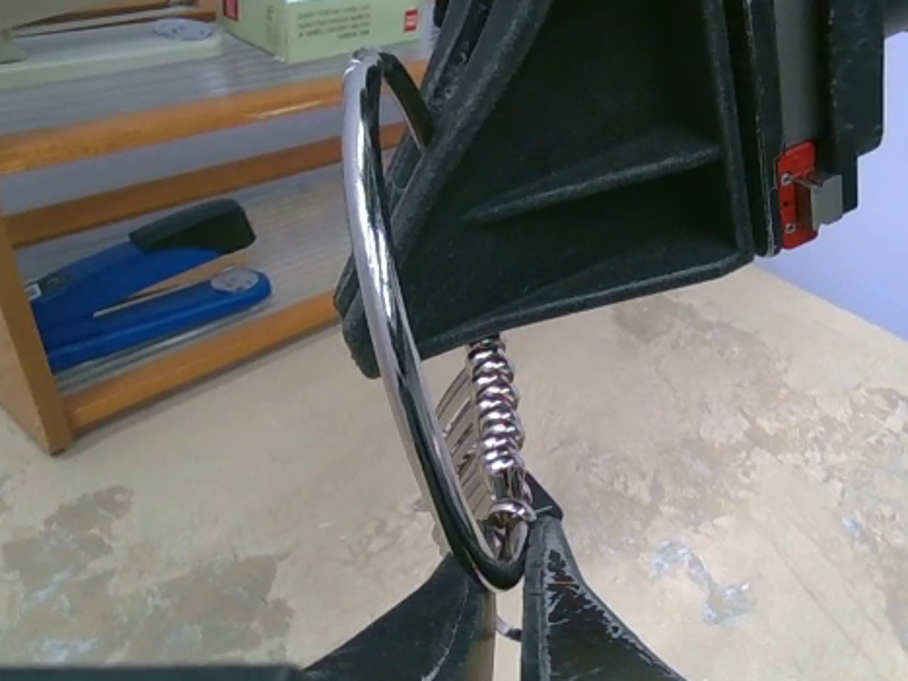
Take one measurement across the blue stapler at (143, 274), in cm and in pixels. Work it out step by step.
True span ~ 5.9 cm
Edge pixels: (129, 235), (165, 336)
Span in pixels = sqrt((165 - 129)**2 + (336 - 235)**2) = 107 px
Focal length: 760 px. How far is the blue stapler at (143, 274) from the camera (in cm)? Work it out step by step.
Distance = focal length * true span / span in pixels = 760 * 5.9 / 107 = 41.9 cm
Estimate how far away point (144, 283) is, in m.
0.427
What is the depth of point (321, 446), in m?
0.419
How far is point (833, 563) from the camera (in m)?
0.433
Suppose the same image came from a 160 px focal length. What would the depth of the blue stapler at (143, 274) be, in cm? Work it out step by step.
Distance = focal length * true span / span in pixels = 160 * 5.9 / 107 = 8.8 cm
